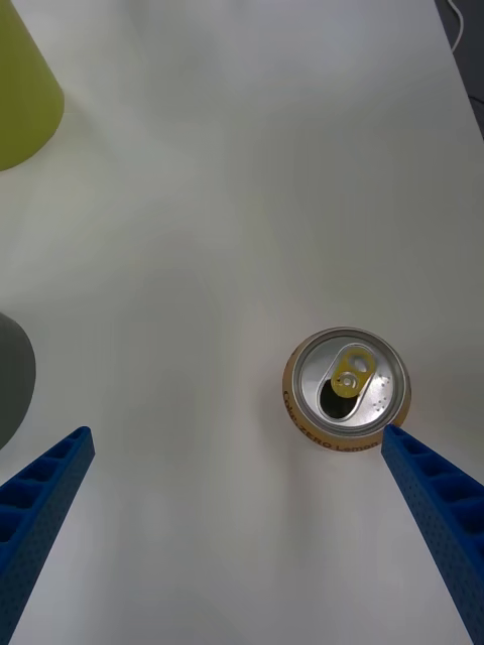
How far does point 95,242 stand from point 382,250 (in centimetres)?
28.0

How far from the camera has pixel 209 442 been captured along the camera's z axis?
31.9 cm

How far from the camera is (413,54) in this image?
0.41 metres

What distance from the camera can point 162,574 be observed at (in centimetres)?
29.4

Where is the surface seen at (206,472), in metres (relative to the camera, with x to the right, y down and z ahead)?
(-0.027, 0.117, 0.312)

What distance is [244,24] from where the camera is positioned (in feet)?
1.54

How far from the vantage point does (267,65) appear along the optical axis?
1.450 feet

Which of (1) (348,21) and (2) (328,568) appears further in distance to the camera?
(1) (348,21)

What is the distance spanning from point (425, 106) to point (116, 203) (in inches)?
12.81

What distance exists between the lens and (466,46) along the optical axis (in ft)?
4.41

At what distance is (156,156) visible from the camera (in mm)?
428

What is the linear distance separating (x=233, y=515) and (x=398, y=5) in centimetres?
54.6

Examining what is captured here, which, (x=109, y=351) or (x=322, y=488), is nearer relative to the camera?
(x=322, y=488)

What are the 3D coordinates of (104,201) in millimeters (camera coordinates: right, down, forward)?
(-145, -132, 421)

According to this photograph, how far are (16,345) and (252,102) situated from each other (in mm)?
346

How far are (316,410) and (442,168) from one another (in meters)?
0.29

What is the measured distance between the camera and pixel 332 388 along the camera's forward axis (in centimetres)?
19.6

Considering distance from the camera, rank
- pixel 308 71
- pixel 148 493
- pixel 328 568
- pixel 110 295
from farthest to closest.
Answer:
pixel 308 71, pixel 110 295, pixel 148 493, pixel 328 568

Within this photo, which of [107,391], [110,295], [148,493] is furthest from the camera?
[110,295]

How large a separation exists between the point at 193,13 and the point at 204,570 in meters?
0.61

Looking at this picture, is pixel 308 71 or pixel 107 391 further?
pixel 308 71

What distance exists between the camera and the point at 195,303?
1.186 ft

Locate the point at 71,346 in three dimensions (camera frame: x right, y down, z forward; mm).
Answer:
(-159, 20, 371)
